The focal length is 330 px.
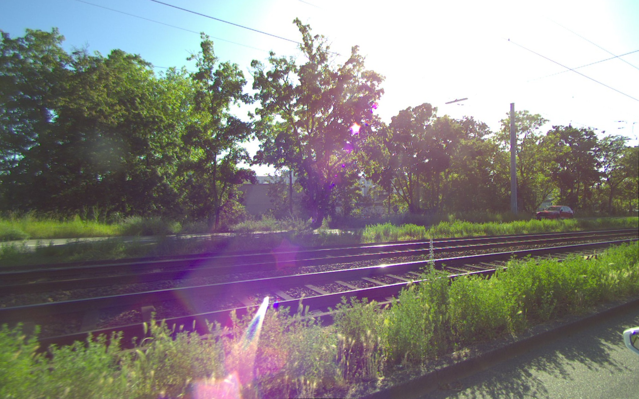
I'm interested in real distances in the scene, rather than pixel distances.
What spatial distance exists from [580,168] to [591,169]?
128 centimetres

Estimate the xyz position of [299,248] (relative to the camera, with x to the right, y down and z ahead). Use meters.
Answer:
(-0.68, 1.33, 9.73)

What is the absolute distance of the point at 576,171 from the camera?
1997 inches

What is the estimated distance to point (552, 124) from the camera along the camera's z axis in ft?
186

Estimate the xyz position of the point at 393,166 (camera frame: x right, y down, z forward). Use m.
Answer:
(6.78, -3.27, 31.13)

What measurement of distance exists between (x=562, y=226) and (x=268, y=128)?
61.3 ft

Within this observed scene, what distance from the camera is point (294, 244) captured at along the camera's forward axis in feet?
34.5

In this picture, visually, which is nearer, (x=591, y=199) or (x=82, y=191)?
(x=82, y=191)

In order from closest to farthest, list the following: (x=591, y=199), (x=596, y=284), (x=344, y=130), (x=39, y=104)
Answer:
(x=596, y=284) < (x=344, y=130) < (x=39, y=104) < (x=591, y=199)

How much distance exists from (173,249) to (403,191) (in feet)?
112

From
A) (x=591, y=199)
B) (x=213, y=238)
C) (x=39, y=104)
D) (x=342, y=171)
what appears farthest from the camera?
(x=591, y=199)

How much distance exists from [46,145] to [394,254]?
70.7ft

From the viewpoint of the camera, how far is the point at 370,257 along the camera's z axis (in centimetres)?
824

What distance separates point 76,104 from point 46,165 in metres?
4.17

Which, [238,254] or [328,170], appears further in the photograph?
[328,170]

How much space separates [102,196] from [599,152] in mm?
66477

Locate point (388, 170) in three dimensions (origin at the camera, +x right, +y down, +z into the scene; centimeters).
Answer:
(637, -287, 3117)

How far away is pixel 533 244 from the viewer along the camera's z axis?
38.5ft

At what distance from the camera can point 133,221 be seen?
15063 mm

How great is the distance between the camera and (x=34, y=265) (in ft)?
21.7

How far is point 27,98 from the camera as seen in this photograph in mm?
19966

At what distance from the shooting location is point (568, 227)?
781 inches

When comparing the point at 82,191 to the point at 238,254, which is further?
the point at 82,191
